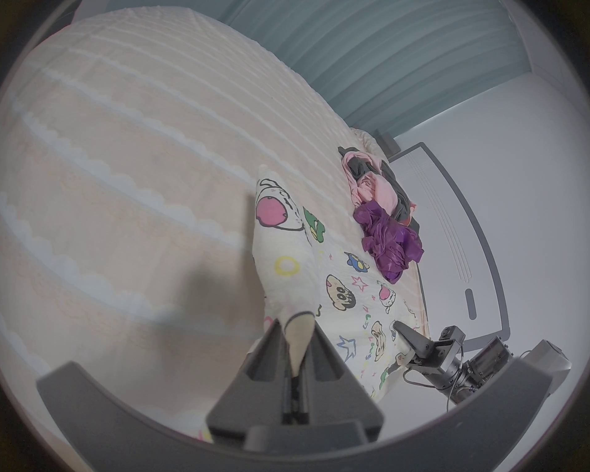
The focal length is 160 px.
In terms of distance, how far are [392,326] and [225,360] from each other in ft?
0.73

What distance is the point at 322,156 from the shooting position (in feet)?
1.24

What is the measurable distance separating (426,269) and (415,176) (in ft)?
2.31

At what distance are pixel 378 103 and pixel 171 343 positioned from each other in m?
1.80

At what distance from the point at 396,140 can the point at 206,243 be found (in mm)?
1871

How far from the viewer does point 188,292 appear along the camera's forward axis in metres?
0.10

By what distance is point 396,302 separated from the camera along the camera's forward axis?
8.56 inches

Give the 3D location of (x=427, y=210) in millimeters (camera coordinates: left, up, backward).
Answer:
(-873, 168, -871)

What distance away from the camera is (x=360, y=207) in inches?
14.94

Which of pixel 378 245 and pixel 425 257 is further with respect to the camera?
pixel 425 257

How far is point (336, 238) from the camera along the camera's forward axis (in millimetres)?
275

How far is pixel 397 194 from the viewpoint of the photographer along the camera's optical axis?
42.0 cm

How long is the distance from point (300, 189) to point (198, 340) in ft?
0.76

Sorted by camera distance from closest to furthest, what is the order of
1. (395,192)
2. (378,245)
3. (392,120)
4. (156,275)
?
(156,275) < (378,245) < (395,192) < (392,120)

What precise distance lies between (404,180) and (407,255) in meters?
1.04

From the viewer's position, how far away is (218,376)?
0.09 m

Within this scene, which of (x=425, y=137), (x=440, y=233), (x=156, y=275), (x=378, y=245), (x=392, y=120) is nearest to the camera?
(x=156, y=275)

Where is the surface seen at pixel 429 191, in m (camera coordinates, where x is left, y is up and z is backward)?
(-0.934, 0.308, -0.897)

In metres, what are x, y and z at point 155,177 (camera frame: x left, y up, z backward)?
(0.120, 0.050, -0.106)

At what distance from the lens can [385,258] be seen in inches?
14.28

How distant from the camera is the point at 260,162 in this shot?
0.678ft

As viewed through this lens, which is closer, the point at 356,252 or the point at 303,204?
the point at 303,204
